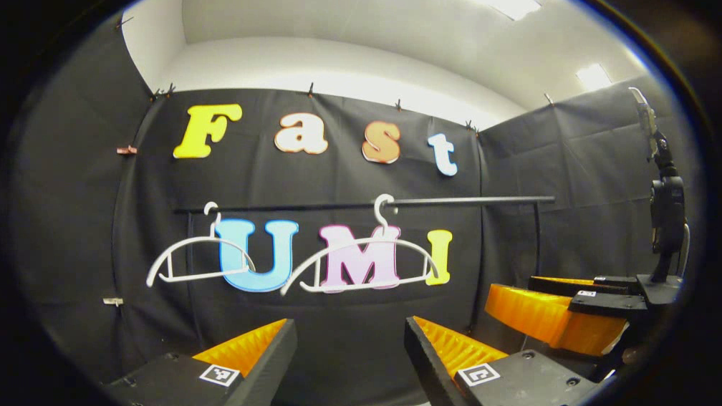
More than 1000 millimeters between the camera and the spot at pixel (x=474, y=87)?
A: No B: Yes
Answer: B: Yes
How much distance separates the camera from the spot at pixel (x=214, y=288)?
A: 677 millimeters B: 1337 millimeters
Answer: A: 677 millimeters
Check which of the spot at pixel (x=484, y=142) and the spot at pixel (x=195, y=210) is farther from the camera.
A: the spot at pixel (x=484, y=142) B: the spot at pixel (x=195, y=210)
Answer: A: the spot at pixel (x=484, y=142)
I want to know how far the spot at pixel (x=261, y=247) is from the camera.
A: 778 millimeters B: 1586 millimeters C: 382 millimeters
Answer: A: 778 millimeters
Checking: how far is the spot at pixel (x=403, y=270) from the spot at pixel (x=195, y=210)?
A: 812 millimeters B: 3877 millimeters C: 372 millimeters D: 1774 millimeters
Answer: A: 812 millimeters
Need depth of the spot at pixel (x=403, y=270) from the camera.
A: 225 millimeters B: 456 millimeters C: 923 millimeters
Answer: C: 923 millimeters
